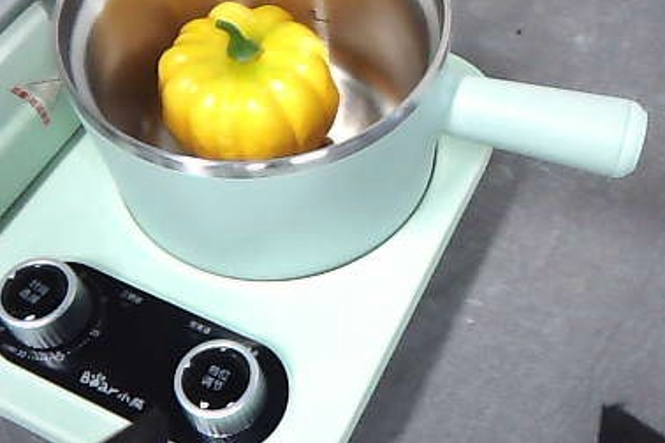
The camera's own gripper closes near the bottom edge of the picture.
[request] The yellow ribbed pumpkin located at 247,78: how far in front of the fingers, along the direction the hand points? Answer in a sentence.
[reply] Looking down the gripper's axis, the fingertips are behind the yellow ribbed pumpkin located at 247,78 by 24.5cm.
